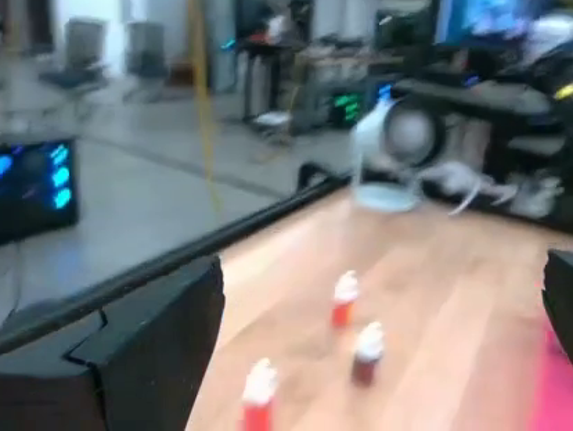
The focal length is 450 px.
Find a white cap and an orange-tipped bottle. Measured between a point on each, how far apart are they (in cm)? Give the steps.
White cap: pixel (259, 390), depth ≈ 29.1 cm
Orange-tipped bottle: pixel (349, 284), depth ≈ 40.5 cm
Difference across the image ≈ 7.5 cm
Depth difference = 40.5 - 29.1 = 11.4 cm
Straight-line distance = sqrt(difference across the image^2 + depth difference^2) = sqrt(7.5^2 + 11.4^2) = 13.6 cm
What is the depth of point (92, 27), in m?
3.80
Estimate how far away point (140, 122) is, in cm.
383.9
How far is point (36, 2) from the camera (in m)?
3.52
